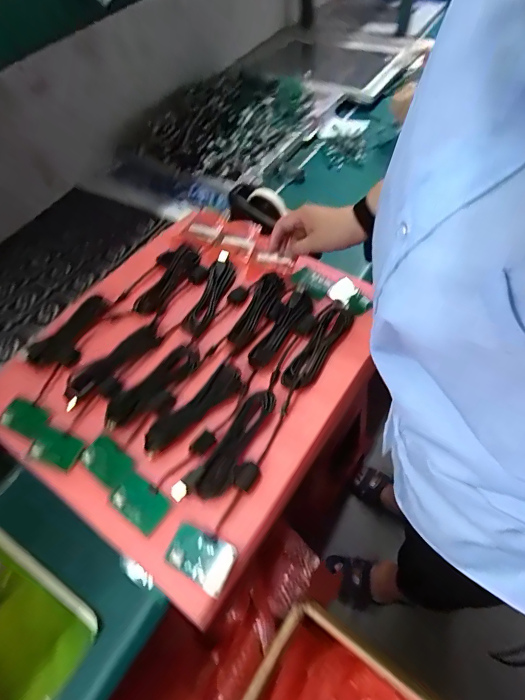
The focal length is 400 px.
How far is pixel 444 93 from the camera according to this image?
0.710ft

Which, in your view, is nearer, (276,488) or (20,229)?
(276,488)

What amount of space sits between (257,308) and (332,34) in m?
1.66

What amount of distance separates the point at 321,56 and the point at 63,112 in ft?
3.99

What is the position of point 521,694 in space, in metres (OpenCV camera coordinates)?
(0.600, 0.797, 0.922)

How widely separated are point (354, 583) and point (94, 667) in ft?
2.60

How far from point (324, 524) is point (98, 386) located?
875mm

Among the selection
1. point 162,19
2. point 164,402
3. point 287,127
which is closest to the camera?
point 164,402

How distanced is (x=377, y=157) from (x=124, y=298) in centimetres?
74.7

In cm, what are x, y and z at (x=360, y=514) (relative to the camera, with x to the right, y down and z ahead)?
(29.0, 48.8, 117.8)

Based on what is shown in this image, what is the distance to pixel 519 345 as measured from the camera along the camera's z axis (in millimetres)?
163

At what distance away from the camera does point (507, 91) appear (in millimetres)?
182

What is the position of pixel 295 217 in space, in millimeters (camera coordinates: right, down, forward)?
(44, -181, 544)

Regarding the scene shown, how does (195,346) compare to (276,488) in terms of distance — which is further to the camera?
(195,346)

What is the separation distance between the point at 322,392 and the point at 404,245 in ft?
0.97

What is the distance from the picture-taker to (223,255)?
0.65 m

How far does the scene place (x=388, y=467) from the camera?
1.22 metres

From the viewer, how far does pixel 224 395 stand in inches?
20.37

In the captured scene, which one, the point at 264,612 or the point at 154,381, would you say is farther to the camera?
the point at 264,612

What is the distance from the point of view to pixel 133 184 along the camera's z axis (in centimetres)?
100.1

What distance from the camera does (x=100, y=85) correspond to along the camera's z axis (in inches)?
40.20

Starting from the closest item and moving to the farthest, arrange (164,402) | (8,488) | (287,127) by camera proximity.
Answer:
(164,402) < (8,488) < (287,127)

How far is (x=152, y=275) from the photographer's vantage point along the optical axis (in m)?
0.65
